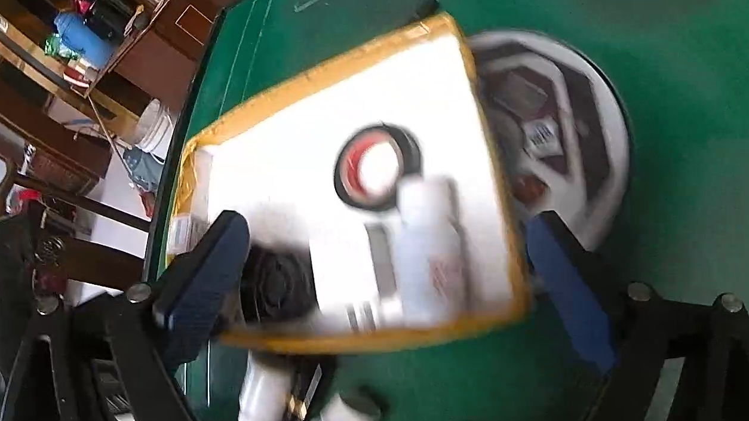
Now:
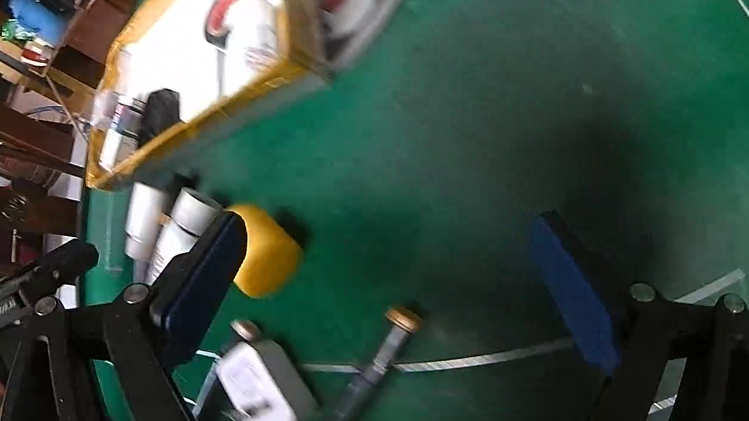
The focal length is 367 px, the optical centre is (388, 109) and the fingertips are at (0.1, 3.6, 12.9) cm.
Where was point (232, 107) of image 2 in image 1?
[420, 335]
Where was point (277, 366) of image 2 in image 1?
out of view
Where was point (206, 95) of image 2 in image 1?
[359, 289]
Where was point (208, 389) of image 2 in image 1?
out of view
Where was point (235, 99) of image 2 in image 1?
[423, 330]
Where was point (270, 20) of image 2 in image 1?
[449, 209]
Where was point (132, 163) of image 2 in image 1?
[248, 338]
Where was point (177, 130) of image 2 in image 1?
[325, 336]
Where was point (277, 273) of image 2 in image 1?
out of view
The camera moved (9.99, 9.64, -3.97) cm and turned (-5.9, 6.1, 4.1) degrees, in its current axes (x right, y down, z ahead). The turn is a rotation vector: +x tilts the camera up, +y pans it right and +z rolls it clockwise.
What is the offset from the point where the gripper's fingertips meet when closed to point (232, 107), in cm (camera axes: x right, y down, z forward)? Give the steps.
Match in image 1: (420, 335)
Lens distortion: too large to triangulate
Depth ≈ 20.7 cm
Right of the camera ≈ -9.4 cm
Down from the camera ≈ -0.1 cm
Offset = (right, down, depth) − fingertips = (-9.4, -0.1, 20.7) − (0.1, 3.6, 12.9) = (-9.5, -3.7, 7.8) cm
Between the fingers? no
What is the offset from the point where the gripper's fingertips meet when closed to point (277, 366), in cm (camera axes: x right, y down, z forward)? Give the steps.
Match in image 1: out of view, so can't triangulate
Depth ≈ 14.7 cm
Right of the camera ≈ -5.7 cm
Down from the camera ≈ 13.1 cm
Offset = (right, down, depth) − fingertips = (-5.7, 13.1, 14.7) − (0.1, 3.6, 12.9) = (-5.8, 9.5, 1.8) cm
Between the fingers? no
